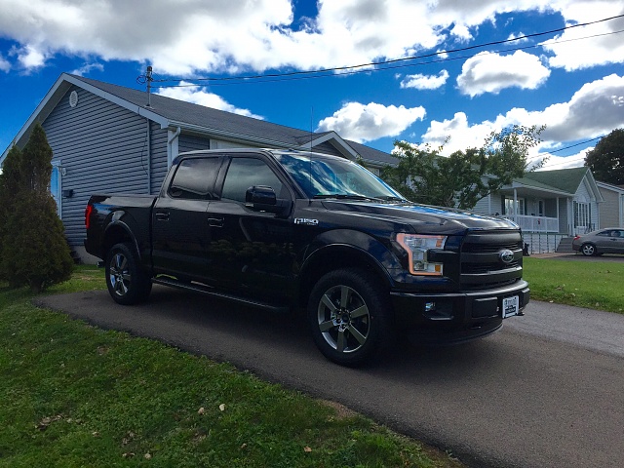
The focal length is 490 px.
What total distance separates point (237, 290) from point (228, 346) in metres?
0.57

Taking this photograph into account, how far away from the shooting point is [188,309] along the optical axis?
6176 mm

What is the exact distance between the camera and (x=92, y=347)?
16.0 feet

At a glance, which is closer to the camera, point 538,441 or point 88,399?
point 538,441

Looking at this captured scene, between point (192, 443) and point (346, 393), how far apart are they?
3.64 feet

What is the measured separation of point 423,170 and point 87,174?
10844 mm

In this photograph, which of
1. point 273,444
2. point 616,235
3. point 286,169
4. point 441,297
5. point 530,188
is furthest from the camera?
point 530,188

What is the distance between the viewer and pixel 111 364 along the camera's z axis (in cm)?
445

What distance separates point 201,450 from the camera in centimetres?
302

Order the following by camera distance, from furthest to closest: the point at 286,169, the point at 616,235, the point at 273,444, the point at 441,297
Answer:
the point at 616,235
the point at 286,169
the point at 441,297
the point at 273,444

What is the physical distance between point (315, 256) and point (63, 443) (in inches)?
90.1

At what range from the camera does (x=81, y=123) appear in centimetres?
1641

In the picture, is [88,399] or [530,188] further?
[530,188]

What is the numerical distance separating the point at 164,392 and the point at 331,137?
1324cm

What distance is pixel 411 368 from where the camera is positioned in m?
4.12

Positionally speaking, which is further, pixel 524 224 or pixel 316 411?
pixel 524 224

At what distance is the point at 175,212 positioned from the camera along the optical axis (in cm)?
555

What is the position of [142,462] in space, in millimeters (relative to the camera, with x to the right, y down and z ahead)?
(-1040, 1405, 3029)

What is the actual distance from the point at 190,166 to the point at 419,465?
4251mm

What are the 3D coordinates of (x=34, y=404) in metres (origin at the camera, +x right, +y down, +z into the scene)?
(-2.27, 1.39, 4.03)

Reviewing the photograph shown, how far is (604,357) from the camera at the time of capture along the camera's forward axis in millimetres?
4723

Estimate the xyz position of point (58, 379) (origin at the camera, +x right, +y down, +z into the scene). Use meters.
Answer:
(-2.26, 1.30, 4.38)

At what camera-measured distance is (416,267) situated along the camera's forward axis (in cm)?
372
